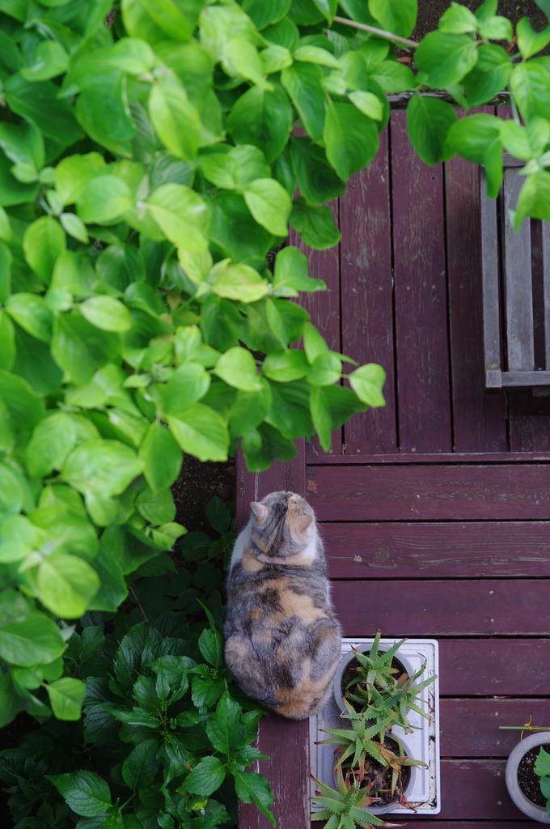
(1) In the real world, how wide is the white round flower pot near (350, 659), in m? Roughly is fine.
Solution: 0.15
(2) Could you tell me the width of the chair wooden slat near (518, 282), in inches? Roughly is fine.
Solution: 2
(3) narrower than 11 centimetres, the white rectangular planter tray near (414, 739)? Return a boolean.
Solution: False
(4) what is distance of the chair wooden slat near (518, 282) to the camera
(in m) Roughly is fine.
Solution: 1.81
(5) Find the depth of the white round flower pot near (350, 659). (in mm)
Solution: 1707
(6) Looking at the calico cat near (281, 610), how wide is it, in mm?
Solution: 197
